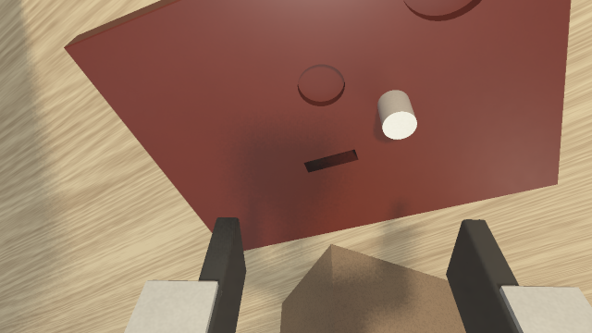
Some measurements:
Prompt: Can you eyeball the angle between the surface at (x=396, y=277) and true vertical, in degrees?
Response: 0°

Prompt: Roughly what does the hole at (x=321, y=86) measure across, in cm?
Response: 1.9 centimeters

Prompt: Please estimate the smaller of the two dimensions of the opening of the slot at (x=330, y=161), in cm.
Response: 0.6 centimeters

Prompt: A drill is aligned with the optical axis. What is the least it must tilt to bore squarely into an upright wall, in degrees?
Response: 49°

